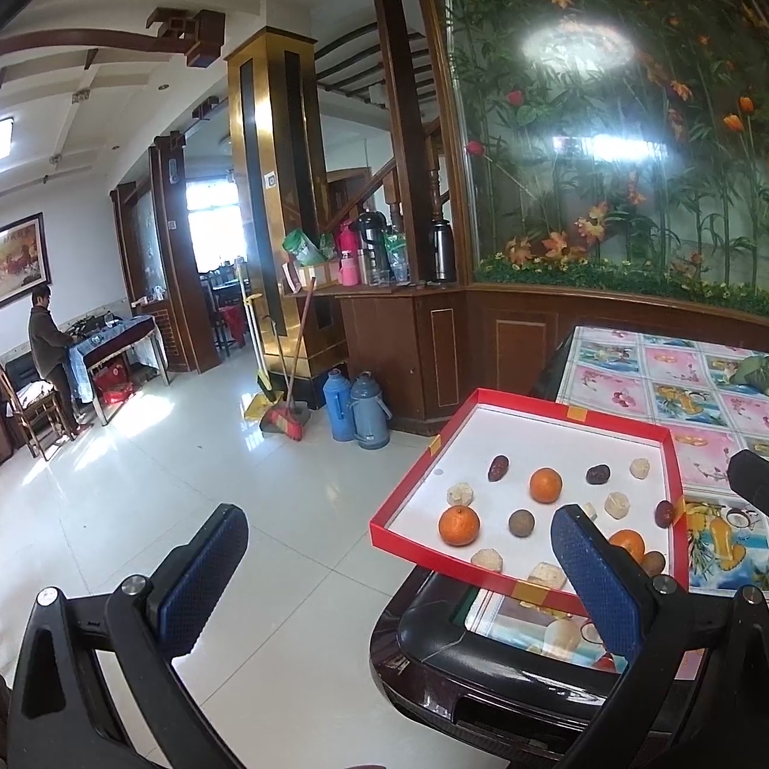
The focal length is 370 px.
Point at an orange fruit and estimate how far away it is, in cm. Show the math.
Pixel: (461, 522)
Edge pixels: (438, 525), (480, 525)
Span in the image = 480 - 438 = 42 px
Physical span ≈ 3.4 cm
Depth = focal length × physical span / span in the image = 370 × 3.4 / 42 = 30.0 cm
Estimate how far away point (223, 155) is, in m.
3.34
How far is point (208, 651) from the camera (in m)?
0.85
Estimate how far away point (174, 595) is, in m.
0.06
